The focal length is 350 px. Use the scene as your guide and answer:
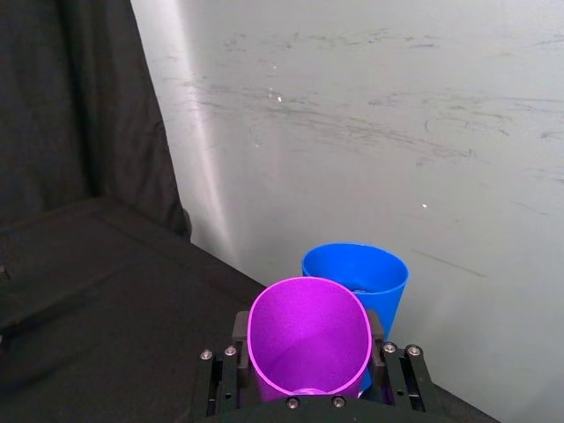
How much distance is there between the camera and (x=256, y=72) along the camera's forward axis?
0.717 m

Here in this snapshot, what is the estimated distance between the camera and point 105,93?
0.760 metres

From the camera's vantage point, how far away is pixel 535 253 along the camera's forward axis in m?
0.468

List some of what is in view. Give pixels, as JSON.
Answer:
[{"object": "purple cup", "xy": [307, 338]}, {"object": "blue cup", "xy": [366, 273]}]

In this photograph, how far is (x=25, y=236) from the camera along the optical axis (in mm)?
630

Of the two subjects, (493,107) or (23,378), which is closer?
(23,378)

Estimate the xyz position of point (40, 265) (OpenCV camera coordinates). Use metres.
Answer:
(-0.383, 0.085, 0.546)

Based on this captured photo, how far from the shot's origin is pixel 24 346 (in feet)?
1.319

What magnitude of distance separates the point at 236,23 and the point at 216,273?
1.685ft

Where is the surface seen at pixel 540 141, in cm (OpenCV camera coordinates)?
(31.3, -8.5, 41.5)

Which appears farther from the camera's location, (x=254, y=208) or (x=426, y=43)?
(x=254, y=208)

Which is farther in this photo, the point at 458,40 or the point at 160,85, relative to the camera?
the point at 160,85

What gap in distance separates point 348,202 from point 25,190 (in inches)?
25.15

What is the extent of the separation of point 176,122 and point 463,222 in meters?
0.827

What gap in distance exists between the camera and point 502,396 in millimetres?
595

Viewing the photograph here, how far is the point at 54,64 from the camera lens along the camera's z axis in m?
0.654

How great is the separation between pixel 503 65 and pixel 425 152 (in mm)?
149

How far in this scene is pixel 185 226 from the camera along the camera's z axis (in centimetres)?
93.8
